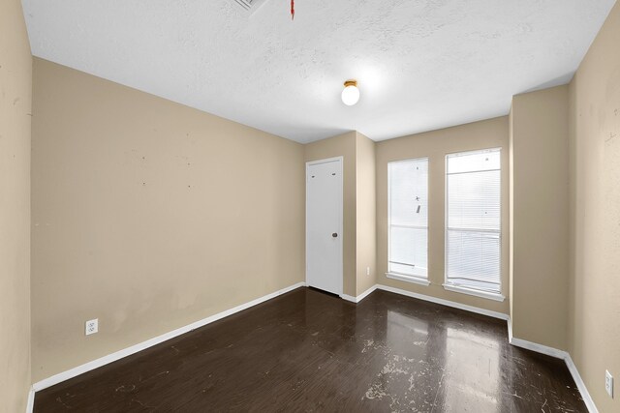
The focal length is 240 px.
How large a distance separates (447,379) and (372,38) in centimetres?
267

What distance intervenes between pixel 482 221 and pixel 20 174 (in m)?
4.34

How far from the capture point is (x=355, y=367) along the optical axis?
81.5 inches

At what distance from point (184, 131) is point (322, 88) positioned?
5.20ft

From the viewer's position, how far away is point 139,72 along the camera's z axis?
79.2 inches

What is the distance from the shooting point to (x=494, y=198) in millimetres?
2969

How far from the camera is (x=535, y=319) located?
2266mm

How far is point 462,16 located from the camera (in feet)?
4.63

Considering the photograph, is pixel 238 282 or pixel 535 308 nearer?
pixel 535 308

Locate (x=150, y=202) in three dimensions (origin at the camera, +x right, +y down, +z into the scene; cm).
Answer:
(-160, -4, 236)

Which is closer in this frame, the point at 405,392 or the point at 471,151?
the point at 405,392

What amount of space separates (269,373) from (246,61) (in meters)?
2.58

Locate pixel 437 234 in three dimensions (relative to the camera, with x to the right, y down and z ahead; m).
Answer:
(1.84, 0.40, 3.39)

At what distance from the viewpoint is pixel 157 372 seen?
1.99 metres

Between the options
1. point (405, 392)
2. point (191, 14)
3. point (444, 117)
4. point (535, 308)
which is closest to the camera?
point (191, 14)

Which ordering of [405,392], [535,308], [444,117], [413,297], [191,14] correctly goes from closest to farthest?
[191,14] → [405,392] → [535,308] → [444,117] → [413,297]

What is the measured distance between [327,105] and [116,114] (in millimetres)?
2055

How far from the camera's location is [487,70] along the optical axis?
1.94 meters

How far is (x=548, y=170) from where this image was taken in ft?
7.15

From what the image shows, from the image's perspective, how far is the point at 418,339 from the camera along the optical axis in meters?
2.47

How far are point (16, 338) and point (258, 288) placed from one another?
2318 millimetres

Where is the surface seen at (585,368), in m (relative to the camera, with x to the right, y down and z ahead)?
(2.05, 1.20, 1.75)

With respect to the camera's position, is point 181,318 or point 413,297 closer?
point 181,318
